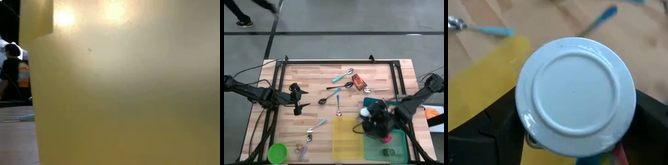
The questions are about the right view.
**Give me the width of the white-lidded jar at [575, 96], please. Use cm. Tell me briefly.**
The real width of the white-lidded jar at [575, 96] is roughly 4.4 cm.

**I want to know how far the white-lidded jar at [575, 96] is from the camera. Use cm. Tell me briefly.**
The white-lidded jar at [575, 96] has a depth from the camera of 7.6 cm.

